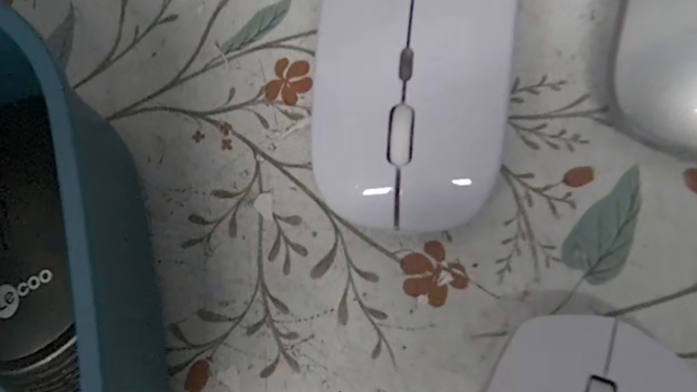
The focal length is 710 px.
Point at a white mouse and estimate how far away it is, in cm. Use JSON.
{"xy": [413, 73], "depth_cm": 20.2}
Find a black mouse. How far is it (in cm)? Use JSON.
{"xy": [0, 221], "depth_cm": 21.4}
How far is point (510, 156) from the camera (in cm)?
21.6
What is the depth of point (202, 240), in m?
0.237
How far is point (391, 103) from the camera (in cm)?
20.3
